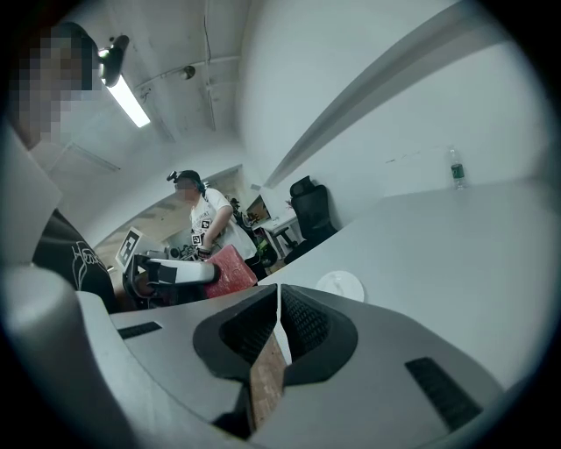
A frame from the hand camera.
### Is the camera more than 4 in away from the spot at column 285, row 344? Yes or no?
Yes

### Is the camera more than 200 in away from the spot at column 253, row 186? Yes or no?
No

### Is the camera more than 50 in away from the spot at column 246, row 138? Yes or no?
Yes

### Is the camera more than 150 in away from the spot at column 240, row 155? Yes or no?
No

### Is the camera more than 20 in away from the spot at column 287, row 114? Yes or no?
Yes

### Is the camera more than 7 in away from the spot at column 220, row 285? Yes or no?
No

